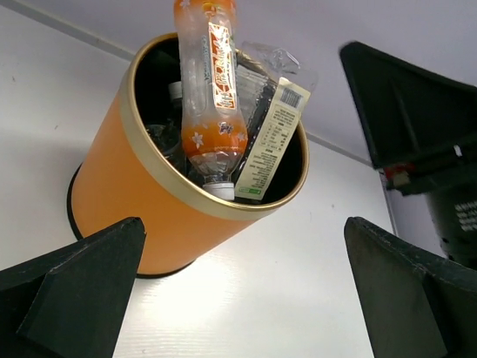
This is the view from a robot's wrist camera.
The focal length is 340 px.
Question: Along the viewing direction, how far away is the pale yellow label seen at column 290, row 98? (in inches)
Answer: Approx. 14.4 in

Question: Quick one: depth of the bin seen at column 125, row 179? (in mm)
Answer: Approx. 332 mm

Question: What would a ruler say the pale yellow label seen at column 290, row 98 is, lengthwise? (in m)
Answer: Approx. 0.136 m

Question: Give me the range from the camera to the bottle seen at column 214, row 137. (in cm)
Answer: Approx. 30.9 cm

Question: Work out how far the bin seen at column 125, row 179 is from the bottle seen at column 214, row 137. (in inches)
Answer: Approx. 3.9 in

